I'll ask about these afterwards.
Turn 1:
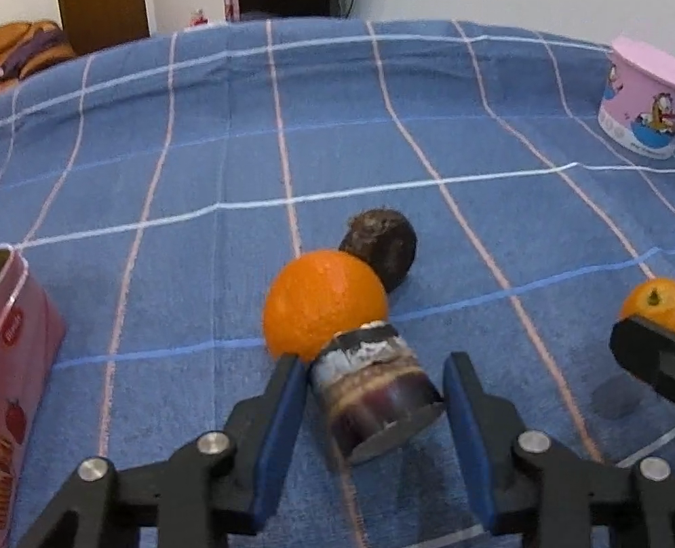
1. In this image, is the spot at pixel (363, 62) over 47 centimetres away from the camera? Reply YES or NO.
NO
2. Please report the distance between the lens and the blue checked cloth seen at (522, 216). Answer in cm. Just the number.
21.7
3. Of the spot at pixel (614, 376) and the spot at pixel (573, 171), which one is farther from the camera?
spot at pixel (573, 171)
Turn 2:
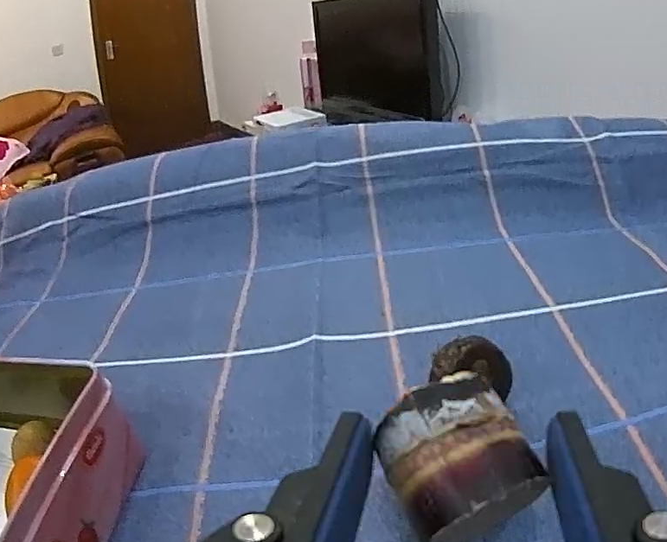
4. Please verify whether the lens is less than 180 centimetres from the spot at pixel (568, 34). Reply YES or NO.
YES
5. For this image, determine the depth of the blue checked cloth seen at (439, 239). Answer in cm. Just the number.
36.5
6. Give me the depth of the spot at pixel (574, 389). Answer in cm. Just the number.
21.5
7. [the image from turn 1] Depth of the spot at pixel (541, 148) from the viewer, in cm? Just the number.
27.4
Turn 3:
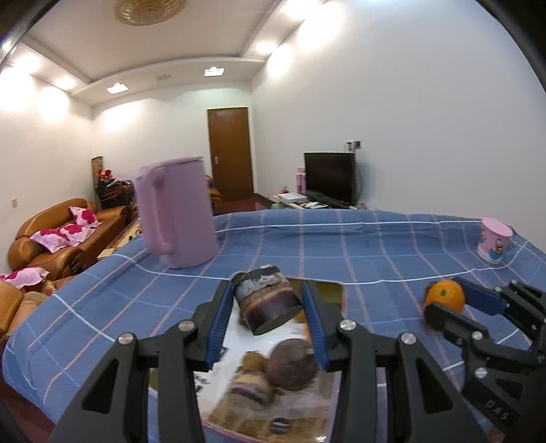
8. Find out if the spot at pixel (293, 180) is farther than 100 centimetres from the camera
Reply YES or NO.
YES
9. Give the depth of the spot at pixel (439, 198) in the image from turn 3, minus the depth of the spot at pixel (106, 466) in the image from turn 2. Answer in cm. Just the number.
75.6
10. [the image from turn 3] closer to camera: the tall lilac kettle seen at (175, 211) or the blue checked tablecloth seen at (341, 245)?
tall lilac kettle
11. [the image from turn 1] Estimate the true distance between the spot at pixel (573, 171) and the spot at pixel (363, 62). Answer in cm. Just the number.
19.3
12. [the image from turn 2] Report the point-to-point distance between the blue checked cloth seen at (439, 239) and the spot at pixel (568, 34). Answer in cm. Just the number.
114.1
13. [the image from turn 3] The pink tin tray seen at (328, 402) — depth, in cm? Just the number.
13.6
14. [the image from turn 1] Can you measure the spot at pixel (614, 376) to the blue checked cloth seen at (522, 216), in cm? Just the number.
10.7
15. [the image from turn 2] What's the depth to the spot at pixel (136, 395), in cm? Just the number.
26.1
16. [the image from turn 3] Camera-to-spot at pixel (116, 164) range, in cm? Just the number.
329.9
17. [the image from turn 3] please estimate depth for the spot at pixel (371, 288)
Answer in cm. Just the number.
29.2
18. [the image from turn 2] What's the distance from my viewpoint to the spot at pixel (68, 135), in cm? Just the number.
309.1
